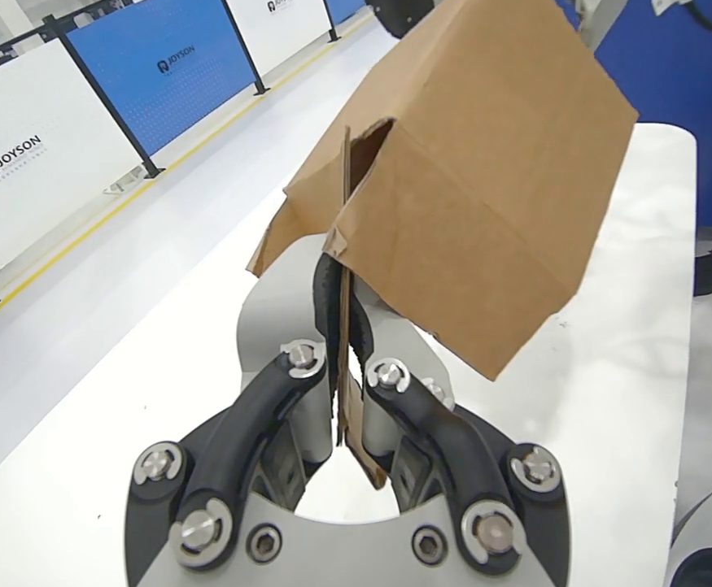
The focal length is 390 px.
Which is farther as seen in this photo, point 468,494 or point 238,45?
point 238,45

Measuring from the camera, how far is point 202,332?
48.6 cm

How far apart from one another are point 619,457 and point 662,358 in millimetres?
92

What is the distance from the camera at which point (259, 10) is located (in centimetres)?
331.1

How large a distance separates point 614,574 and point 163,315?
0.533 meters

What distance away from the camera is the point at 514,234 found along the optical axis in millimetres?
118

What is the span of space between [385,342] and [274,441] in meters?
0.035

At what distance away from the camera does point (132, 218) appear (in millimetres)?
2405

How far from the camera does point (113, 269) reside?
2.014 m

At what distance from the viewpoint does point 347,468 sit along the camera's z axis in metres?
0.322

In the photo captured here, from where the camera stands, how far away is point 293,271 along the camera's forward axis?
0.364 feet

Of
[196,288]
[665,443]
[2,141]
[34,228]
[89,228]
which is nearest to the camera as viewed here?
[665,443]

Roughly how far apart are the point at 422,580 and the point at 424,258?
0.250 feet

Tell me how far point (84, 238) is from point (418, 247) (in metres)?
2.917

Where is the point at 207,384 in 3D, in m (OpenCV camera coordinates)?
(-0.163, 0.100, 0.426)

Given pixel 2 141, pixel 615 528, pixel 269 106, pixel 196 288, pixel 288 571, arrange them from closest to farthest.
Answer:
1. pixel 288 571
2. pixel 615 528
3. pixel 196 288
4. pixel 2 141
5. pixel 269 106

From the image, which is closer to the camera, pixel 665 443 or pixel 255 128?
pixel 665 443

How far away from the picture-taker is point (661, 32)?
78.4 centimetres

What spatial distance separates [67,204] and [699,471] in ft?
10.324

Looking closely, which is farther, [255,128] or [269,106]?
[269,106]

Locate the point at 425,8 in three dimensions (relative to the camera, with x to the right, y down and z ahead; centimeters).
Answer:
(4.3, -17.2, 22.4)

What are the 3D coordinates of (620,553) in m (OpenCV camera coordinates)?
(0.162, 0.159, 0.238)

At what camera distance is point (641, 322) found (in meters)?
0.332
